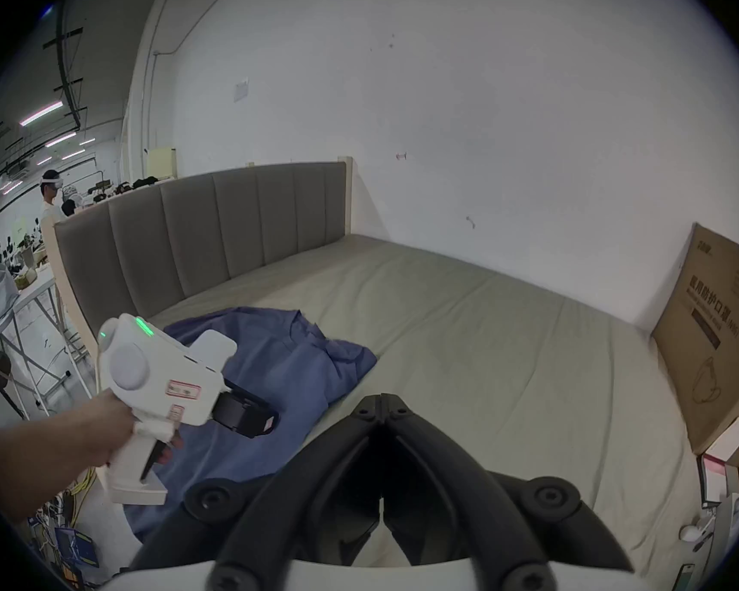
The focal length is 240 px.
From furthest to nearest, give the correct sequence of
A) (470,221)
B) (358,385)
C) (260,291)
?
(470,221) > (260,291) > (358,385)

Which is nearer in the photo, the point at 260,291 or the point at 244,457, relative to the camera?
the point at 244,457

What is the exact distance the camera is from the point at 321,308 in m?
0.60

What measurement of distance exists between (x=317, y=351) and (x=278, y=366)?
7.9cm

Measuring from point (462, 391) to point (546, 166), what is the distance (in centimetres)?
79.8

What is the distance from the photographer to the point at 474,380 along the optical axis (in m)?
0.41

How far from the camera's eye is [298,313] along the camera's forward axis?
561mm

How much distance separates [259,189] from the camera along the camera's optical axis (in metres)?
0.71

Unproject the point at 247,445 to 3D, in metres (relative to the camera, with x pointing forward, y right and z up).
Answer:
(0.285, -0.179, -0.217)

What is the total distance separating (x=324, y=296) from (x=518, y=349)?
507mm

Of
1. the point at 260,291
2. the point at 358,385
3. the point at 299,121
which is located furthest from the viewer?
the point at 299,121

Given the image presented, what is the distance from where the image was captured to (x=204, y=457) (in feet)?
0.82

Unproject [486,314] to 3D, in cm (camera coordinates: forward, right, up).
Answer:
(60.8, 31.5, -5.0)

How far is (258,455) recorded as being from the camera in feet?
0.90

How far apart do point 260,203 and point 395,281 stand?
1.710ft

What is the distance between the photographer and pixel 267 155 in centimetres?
134.2

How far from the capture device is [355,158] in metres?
1.03

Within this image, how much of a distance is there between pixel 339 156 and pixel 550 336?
114.9 centimetres

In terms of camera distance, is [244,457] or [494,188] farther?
[494,188]

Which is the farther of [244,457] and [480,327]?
[480,327]

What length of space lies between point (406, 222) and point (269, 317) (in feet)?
2.39

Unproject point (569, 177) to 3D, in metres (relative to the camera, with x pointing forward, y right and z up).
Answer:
(0.586, 0.684, 0.409)

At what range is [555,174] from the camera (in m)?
0.61
